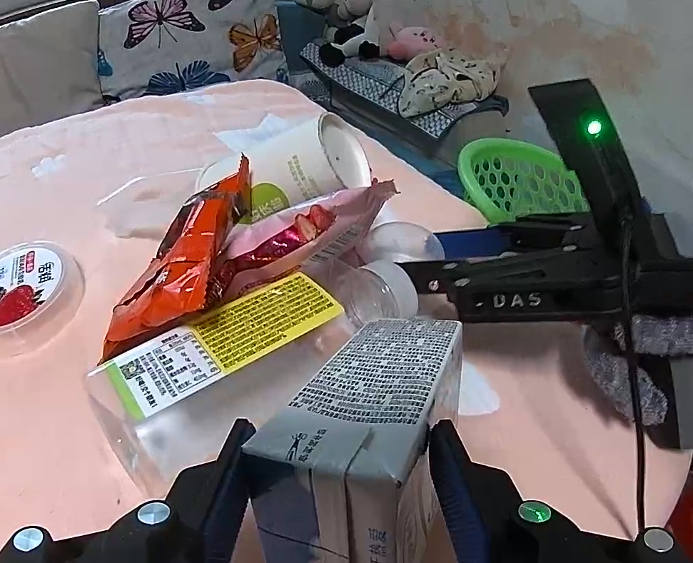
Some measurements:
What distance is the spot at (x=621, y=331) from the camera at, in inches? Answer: Roughly 7.3 inches.
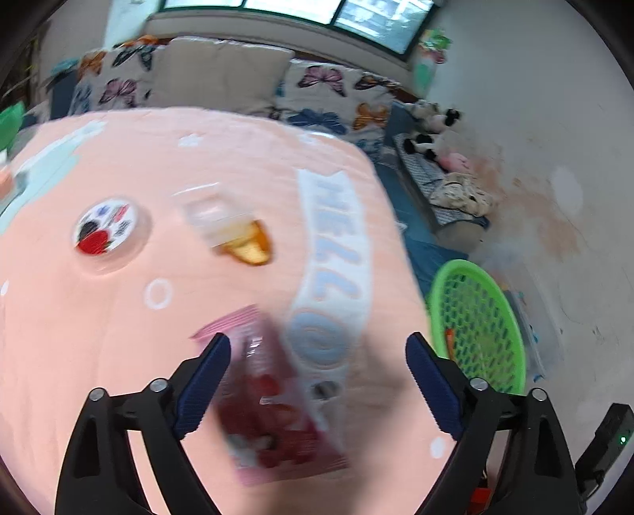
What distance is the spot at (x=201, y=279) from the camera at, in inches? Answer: Roughly 7.8 inches.
